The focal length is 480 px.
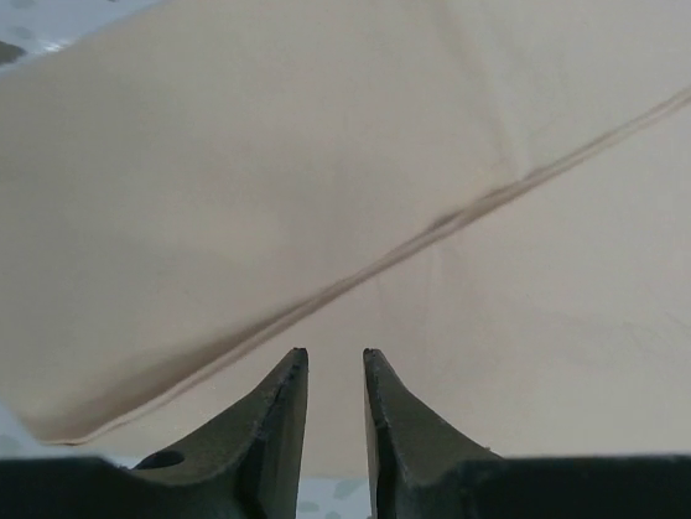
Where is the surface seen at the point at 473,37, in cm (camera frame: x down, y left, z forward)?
(-11.9, -6.9, 25.8)

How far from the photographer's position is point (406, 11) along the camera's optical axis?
0.807ft

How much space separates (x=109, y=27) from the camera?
0.702 feet

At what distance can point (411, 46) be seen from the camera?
0.822 feet

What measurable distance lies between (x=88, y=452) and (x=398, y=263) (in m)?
0.196

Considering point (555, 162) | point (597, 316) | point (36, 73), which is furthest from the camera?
point (597, 316)

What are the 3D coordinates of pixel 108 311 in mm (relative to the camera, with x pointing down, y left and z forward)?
(26, 117, 241)

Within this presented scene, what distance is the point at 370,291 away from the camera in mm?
277

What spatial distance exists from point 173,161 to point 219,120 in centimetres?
2.9

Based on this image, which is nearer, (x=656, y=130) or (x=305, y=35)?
(x=305, y=35)

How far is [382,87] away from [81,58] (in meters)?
0.138

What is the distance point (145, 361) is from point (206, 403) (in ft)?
0.133

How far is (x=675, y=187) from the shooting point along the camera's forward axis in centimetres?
32.0

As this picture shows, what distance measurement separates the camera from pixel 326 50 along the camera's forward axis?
240mm

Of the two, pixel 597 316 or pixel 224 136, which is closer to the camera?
pixel 224 136

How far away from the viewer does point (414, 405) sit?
10.0cm

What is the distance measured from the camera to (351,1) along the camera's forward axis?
0.238 meters

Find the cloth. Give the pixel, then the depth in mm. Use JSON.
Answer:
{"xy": [332, 159], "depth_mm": 253}
